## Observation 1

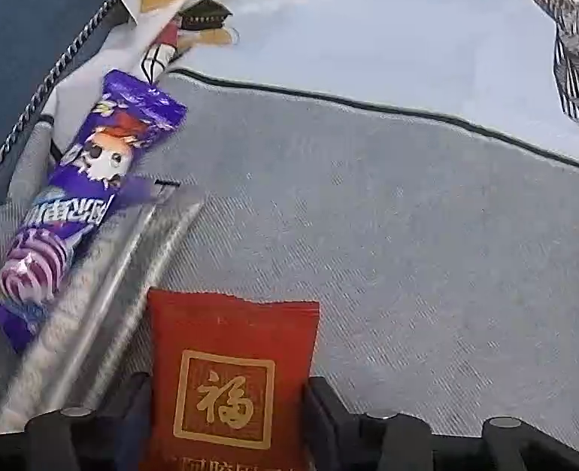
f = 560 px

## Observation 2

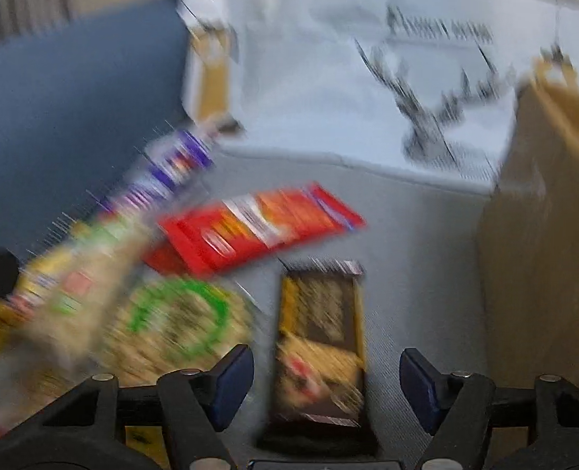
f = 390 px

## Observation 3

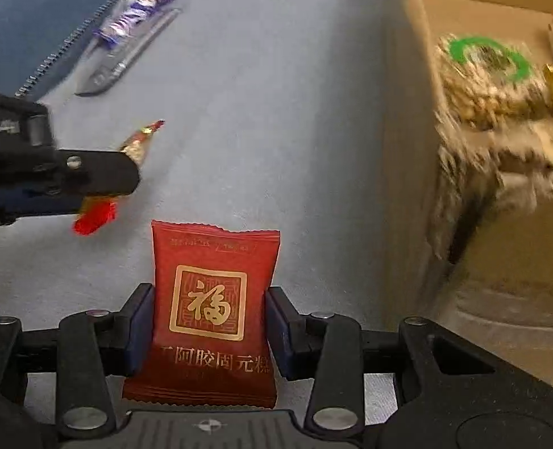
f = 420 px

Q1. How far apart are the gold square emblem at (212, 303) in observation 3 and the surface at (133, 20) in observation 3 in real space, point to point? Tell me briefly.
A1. Straight line: 15.2in.

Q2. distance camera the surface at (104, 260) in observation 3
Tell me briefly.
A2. 9.2in from the camera.

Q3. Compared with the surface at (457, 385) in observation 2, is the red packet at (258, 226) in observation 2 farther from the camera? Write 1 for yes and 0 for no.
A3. 1

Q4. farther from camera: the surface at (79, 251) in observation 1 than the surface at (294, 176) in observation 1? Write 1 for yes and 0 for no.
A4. 0

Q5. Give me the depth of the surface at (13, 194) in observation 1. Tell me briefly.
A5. 7.3in.

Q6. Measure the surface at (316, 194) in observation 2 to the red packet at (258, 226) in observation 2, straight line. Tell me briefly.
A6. My estimate is 2.8in.

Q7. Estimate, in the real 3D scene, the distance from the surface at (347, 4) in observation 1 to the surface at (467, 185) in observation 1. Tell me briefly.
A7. Close to 5.5in.

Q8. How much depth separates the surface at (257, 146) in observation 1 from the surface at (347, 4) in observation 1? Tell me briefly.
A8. 2.8in.

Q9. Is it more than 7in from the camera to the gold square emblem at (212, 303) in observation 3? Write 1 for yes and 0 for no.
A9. 0

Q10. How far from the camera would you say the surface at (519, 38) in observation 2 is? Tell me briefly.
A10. Close to 14.8in.

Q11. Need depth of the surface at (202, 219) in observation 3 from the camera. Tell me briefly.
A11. The camera is 9.7in from the surface at (202, 219) in observation 3.

